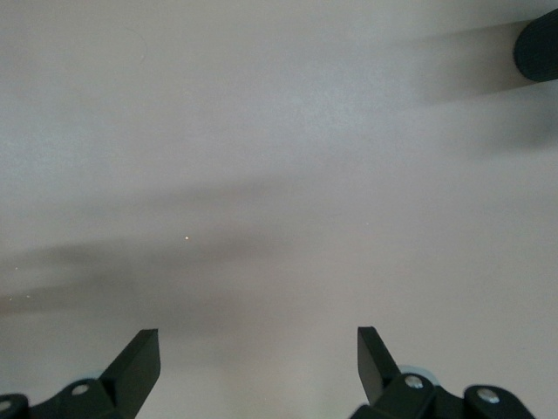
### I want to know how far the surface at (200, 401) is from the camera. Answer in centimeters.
65.2 cm

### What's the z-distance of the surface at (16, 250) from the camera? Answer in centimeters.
59.2 cm

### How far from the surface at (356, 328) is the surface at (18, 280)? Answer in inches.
24.4 in

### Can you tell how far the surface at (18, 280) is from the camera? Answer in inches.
23.8 in

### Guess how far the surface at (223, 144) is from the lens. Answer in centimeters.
55.6 cm

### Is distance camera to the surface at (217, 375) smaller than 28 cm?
no

